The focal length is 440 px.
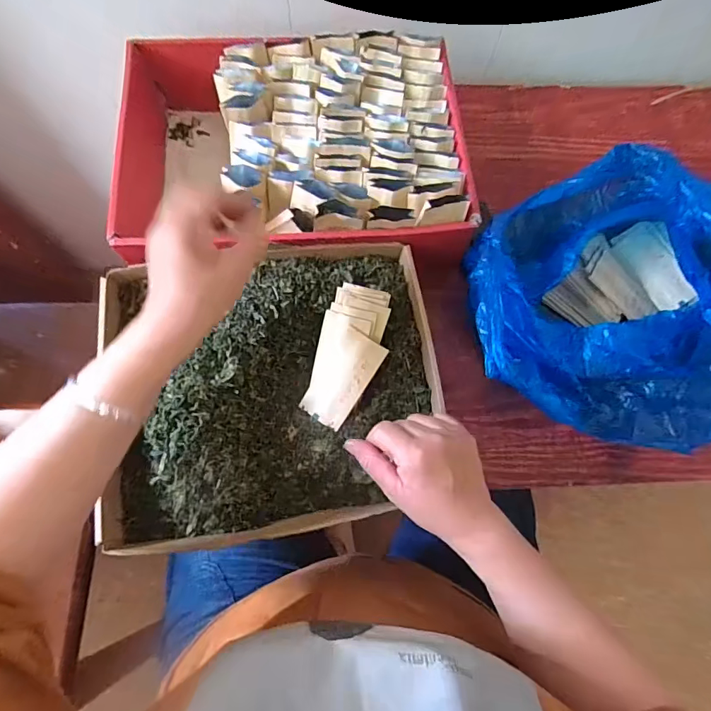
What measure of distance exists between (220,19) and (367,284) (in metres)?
0.896

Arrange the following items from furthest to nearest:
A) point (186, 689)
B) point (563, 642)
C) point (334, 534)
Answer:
point (334, 534) > point (563, 642) > point (186, 689)

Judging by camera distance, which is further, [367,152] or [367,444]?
[367,152]

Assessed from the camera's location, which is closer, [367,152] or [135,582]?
[367,152]

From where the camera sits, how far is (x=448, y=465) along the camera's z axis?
0.364 m

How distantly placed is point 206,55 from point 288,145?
0.210 meters

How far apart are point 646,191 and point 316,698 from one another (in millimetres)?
582

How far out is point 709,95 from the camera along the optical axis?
686 mm

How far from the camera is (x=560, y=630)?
1.126 feet

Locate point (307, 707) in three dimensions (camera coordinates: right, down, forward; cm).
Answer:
(-2.7, 20.2, 25.3)

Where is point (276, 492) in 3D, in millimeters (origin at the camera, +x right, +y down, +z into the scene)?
(-81, 141, 453)

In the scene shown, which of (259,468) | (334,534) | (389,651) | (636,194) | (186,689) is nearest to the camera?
(186,689)

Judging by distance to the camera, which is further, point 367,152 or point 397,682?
point 367,152

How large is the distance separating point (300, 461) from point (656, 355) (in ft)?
1.368

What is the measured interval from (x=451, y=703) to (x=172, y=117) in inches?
28.07

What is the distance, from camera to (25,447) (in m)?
0.296

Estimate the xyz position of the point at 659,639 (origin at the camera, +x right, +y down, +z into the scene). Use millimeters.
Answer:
(682, 636, 991)

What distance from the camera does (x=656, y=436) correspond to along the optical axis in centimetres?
47.2

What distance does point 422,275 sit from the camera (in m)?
0.583

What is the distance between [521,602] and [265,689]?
20.9 cm

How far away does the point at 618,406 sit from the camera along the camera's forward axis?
49.8cm

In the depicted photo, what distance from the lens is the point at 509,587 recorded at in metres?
0.359

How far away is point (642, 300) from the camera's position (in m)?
0.549
